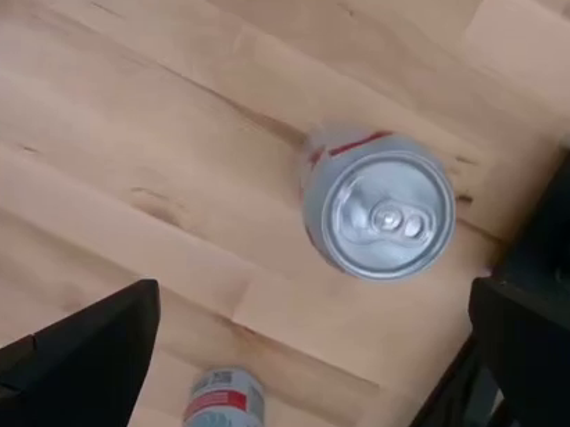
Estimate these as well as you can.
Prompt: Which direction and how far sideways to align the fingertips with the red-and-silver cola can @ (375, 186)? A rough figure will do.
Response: 27 mm to the right.

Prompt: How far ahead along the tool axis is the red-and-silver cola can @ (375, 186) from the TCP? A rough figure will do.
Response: 75 mm.

